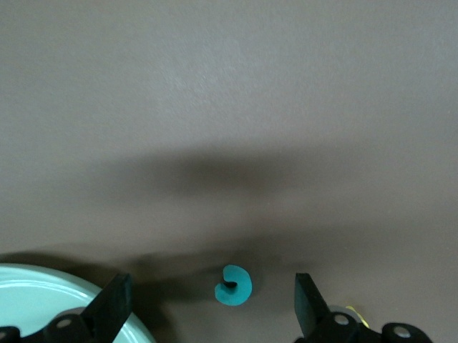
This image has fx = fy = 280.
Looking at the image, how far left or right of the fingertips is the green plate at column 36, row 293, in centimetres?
11.1 to the left
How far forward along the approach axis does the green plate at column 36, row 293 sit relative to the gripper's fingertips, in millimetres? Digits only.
6
